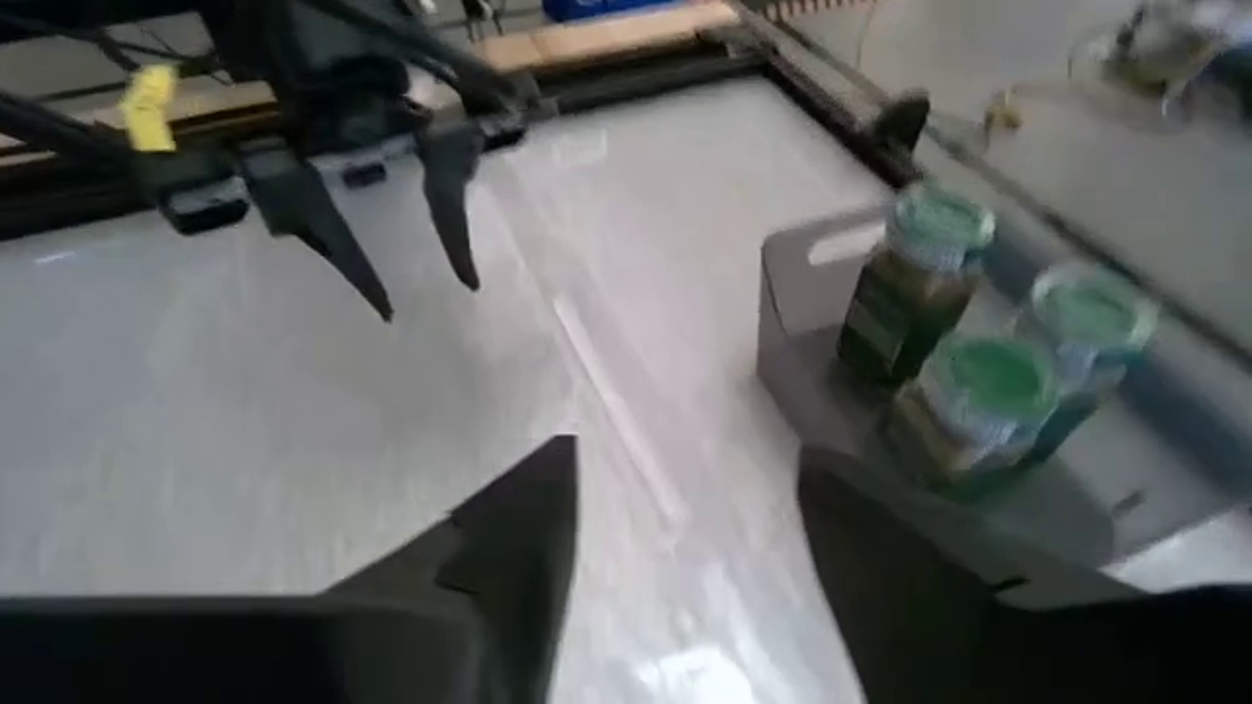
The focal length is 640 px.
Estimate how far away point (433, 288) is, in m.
0.420
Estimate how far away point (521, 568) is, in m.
0.068
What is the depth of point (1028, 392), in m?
0.231
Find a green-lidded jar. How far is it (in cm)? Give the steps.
Location: (920, 280)
Opposite edges: (866, 265), (963, 312)
Span in the image = √((963 - 866)² + (312 - 265)²) = 108 px
Physical span ≈ 5.2 cm
Depth = focal length · physical span / span in the image = 640 · 5.2 / 108 = 30.8 cm
